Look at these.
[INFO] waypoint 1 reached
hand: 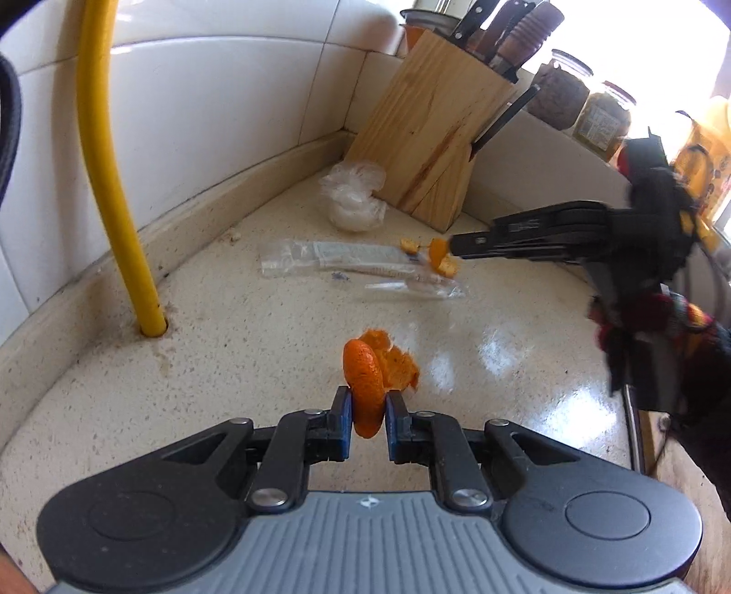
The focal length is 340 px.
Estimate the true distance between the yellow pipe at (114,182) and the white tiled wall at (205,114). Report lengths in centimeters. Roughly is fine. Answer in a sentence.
Taking depth into account, the yellow pipe at (114,182) and the white tiled wall at (205,114) are 11 cm apart.
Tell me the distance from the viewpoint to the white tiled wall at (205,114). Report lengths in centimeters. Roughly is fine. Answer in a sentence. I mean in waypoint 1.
By my estimate, the white tiled wall at (205,114) is 19 cm from the camera.
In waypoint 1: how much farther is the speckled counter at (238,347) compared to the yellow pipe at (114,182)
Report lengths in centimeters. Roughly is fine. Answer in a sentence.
The depth offset of the speckled counter at (238,347) relative to the yellow pipe at (114,182) is 8 cm.
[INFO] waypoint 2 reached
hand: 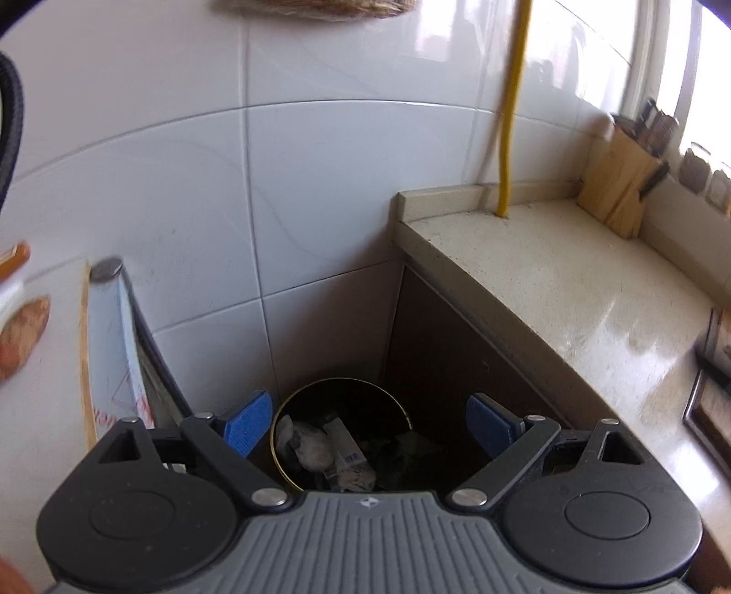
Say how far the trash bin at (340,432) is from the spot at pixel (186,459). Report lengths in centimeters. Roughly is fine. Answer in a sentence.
The real-world distance between the trash bin at (340,432) and the spot at pixel (186,459) is approximately 44 cm.
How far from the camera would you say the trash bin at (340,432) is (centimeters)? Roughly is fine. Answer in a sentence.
Measured from the camera, the trash bin at (340,432) is 50 cm away.
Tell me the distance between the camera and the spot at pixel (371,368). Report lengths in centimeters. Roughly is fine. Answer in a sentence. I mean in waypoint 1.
The depth of the spot at pixel (371,368) is 13 cm.
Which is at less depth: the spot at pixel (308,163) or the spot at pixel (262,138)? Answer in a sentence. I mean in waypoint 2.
Comparing the spot at pixel (308,163) with the spot at pixel (262,138), the nearer to the camera is the spot at pixel (262,138).
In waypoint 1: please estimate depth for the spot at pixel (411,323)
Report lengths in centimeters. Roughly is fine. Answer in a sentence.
The distance from the camera to the spot at pixel (411,323) comes out to 27 cm.
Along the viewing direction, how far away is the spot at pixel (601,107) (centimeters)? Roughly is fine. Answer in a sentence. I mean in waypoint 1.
By my estimate, the spot at pixel (601,107) is 30 cm from the camera.
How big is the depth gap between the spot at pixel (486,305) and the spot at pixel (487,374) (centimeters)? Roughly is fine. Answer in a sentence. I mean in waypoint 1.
The extra depth of the spot at pixel (486,305) over the spot at pixel (487,374) is 6 cm.
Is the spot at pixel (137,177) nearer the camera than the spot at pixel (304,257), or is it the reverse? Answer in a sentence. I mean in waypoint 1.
In the depth comparison of the spot at pixel (137,177) and the spot at pixel (304,257), the closer one is the spot at pixel (137,177).
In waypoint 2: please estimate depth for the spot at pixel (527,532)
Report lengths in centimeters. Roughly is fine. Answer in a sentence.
From the lens, the spot at pixel (527,532) is about 5 cm away.
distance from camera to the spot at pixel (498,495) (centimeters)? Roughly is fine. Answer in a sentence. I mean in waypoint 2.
Looking through the camera, the spot at pixel (498,495) is about 6 cm away.
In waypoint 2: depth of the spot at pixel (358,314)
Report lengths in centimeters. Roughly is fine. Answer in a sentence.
The camera sees the spot at pixel (358,314) at a depth of 53 cm.
